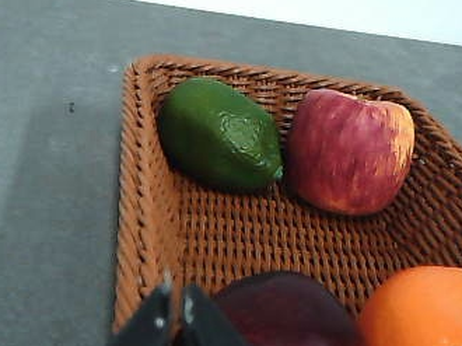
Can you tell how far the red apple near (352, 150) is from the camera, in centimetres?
Approx. 34.3 cm.

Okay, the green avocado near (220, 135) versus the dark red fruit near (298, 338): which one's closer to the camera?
The dark red fruit.

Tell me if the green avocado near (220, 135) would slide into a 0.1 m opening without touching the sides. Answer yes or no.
Yes.

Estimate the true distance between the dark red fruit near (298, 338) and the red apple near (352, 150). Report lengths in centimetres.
Approx. 15.7 cm.

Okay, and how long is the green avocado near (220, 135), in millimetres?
Approx. 83 mm.

